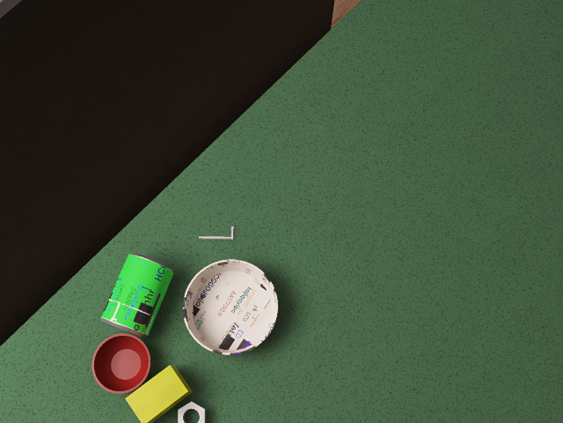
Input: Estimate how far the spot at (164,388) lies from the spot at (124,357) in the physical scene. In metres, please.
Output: 0.098
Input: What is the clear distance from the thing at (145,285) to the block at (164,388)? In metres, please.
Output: 0.057
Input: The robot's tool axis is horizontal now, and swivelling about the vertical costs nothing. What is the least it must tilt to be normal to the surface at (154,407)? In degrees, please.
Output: 90
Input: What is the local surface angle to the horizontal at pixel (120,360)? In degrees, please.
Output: 0
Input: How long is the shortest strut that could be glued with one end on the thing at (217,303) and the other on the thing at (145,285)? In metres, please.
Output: 0.030
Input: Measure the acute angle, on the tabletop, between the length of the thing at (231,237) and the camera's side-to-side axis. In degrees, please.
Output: 1
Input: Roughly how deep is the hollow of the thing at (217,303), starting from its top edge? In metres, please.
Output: 0.043
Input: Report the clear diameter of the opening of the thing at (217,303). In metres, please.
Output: 0.137
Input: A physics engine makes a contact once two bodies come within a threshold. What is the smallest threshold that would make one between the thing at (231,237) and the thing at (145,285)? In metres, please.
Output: 0.068
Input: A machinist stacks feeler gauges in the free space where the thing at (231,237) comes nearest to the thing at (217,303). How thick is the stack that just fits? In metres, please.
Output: 0.045
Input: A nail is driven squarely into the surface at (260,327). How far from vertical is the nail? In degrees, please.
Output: 1
